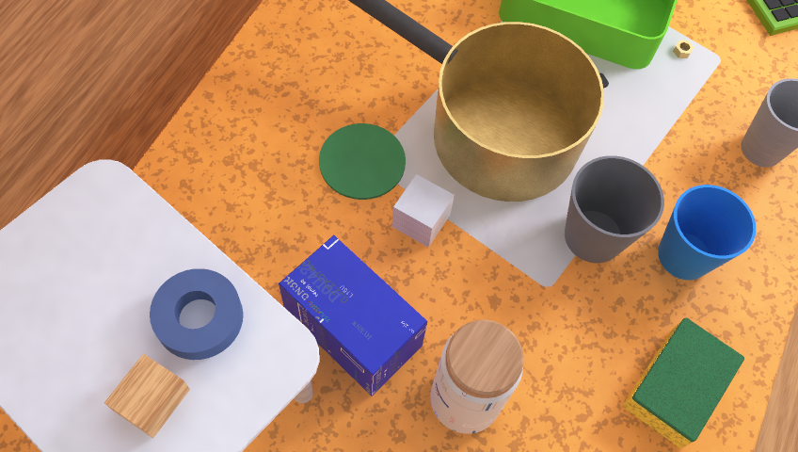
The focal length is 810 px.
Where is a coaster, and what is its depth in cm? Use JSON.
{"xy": [361, 161], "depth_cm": 88.5}
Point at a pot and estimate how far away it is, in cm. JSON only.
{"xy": [506, 104], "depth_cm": 92.8}
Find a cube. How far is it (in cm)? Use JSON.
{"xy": [422, 210], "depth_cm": 81.5}
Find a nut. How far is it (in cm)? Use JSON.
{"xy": [685, 46], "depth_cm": 97.6}
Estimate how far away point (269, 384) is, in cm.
63.4
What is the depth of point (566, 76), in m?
0.895
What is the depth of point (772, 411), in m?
1.448
